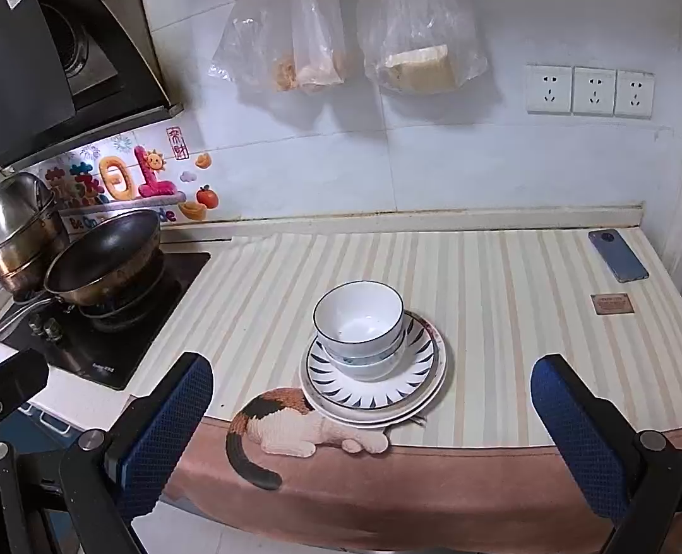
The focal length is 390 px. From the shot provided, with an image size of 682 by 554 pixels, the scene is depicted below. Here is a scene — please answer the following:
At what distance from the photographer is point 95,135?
70.3 cm

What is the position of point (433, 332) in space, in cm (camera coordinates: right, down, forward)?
(13.0, 8.1, 53.8)

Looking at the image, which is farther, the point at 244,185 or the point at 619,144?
the point at 244,185

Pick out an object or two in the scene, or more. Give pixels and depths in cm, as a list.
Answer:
- striped cloth (532,321): 55.5 cm
- bowls (359,329): 52.9 cm
- phone (619,254): 59.7 cm
- printed cat (287,425): 50.7 cm

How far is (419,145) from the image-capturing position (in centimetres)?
68.0

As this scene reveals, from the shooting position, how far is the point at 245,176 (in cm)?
80.8

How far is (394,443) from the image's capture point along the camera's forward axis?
1.508 ft

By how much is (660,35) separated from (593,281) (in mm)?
479

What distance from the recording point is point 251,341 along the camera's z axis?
2.128ft

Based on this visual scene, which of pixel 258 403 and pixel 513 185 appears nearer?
pixel 258 403

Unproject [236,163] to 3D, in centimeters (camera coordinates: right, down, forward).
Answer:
(-22.8, -23.9, 78.9)

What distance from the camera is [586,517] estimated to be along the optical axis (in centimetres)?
33.7

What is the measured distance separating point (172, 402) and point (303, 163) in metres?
0.716

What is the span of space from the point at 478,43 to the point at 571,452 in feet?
1.927

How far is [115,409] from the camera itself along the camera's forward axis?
567 mm

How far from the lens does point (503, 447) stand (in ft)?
1.375

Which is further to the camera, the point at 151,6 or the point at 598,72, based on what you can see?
the point at 151,6

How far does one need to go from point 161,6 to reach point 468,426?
35.27 inches
